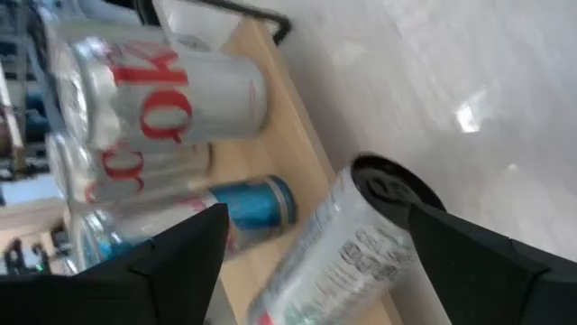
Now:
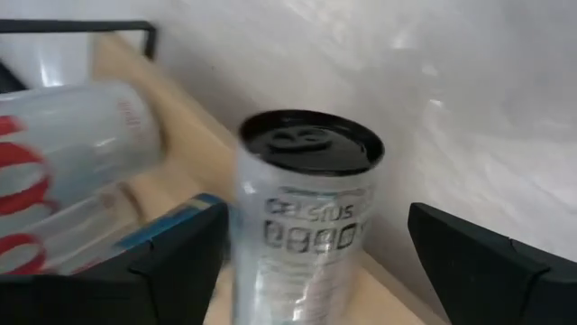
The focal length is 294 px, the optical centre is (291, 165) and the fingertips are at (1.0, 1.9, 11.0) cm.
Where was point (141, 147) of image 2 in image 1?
[248, 122]
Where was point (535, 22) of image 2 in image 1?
out of view
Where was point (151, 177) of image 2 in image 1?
[236, 144]
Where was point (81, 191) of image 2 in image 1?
[198, 142]
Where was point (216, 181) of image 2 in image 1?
[287, 170]
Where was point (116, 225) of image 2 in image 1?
[187, 165]
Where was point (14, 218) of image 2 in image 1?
[150, 141]
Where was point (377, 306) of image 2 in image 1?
out of view
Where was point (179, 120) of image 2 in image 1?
[284, 113]
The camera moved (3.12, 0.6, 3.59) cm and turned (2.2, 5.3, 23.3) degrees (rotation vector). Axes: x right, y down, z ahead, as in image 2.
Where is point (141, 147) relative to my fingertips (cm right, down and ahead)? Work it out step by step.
Same point in image 1: (248, 122)
Lens distortion: small
Corrected for the turn = (248, 122) rotated by (-2.2, -5.3, -23.3) degrees = (209, 159)
Shift in x = 209 - 141 = 68 px
Pixels from centre = 209 - 291 = -82 px
Depth = (focal length * move right - pixels from centre * move ahead) / shift = (294 * 3.12 - (-82) * 3.59) / 68 = (917.28 - (-294.38)) / 68 = 1211.66 / 68 = 17.8 cm
Right of the camera = (x - centre x) * depth / focal length = (141 - 291) * 17.8 / 294 = -9.1 cm
Down from the camera = (y - centre y) * depth / focal length = (147 - 165) * 17.8 / 294 = -1.1 cm
Offset = (right, down, depth) - fingertips = (-9.1, -1.1, 17.8) - (1.0, 1.9, 11.0) = (-10.1, -3.0, 6.8) cm
Would closing now pinch that exact spot? no
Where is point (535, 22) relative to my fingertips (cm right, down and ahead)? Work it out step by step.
Same point in image 1: out of view, so can't triangulate
Estimated depth ~ 11.0 cm
Right of the camera ~ 9.3 cm
Down from the camera ~ -5.4 cm
Offset = (right, down, depth) - fingertips = (9.3, -5.4, 11.0) - (1.0, 1.9, 11.0) = (8.3, -7.3, 0.0) cm
Would closing now pinch that exact spot? no
